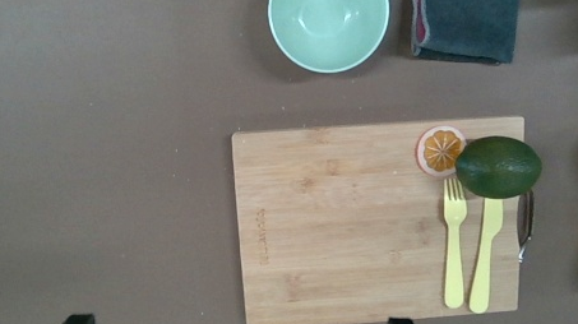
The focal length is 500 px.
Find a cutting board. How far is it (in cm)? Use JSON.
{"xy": [342, 225], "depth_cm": 56.7}
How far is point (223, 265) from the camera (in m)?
0.587
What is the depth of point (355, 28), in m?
0.519
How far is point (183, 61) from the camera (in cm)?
54.3
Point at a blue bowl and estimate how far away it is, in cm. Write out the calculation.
Pixel: (328, 10)
Endpoints: (268, 10), (388, 10)
Span in the image = 388 - 268 = 120 px
True span ≈ 11.9 cm
Distance = focal length · true span / span in the image = 500 · 11.9 / 120 = 49.6 cm
